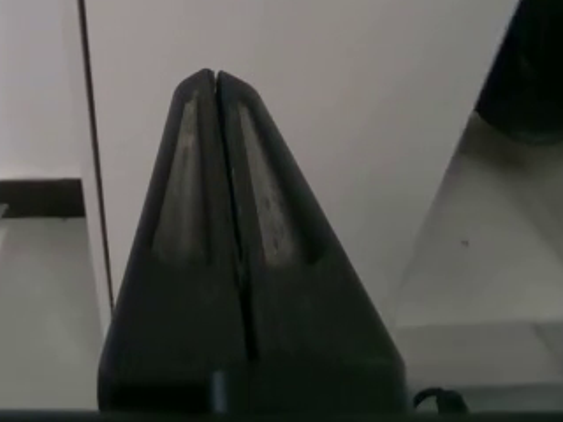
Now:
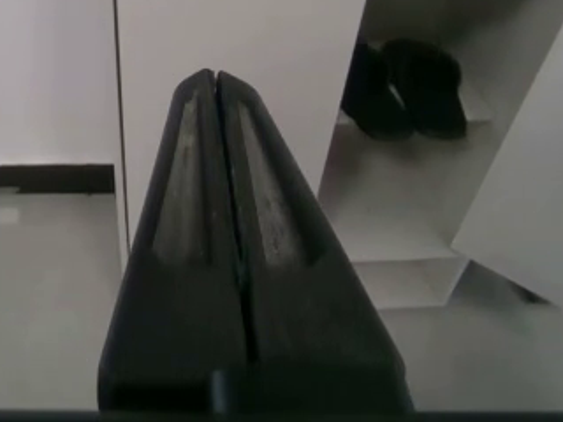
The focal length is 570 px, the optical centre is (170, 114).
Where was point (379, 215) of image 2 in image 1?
[482, 255]
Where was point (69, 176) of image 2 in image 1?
[39, 195]
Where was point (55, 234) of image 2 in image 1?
[17, 276]
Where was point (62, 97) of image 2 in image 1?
[23, 85]
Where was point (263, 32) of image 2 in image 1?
out of view
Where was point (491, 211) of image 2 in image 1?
out of view
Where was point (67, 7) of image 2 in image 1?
out of view
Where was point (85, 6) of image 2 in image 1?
out of view
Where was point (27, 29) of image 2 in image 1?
out of view
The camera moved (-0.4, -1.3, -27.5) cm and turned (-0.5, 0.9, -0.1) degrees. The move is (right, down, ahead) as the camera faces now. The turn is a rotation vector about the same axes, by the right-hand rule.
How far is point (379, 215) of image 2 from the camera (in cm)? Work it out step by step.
Match in image 1: (482, 255)
Lens distortion: small
Without the rotation = (482, 255) rotated by (0.5, -0.9, 0.1) degrees = (470, 249)
Shift in x = 470 - 379 = 91 px
Pixels from centre = 470 - 170 = 300 px
Depth = (focal length · move right - pixels from centre · move ahead) / shift = (570 · (-0.4) - 300 · (-27.5)) / 91 = (-228 - (-8250)) / 91 = 8022 / 91 = 88.2 cm
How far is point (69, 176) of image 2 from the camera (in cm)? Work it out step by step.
Match in image 1: (39, 195)
Lens distortion: small
Without the rotation = (39, 195) rotated by (0.5, -0.9, 0.1) degrees = (30, 190)
Shift in x = 30 - 69 = -39 px
Pixels from centre = 30 - 170 = -140 px
Depth = (focal length · move right - pixels from centre · move ahead) / shift = (570 · (-0.4) - (-140) · (-27.5)) / (-39) = (-228 - 3850) / (-39) = -4078 / (-39) = 104.6 cm
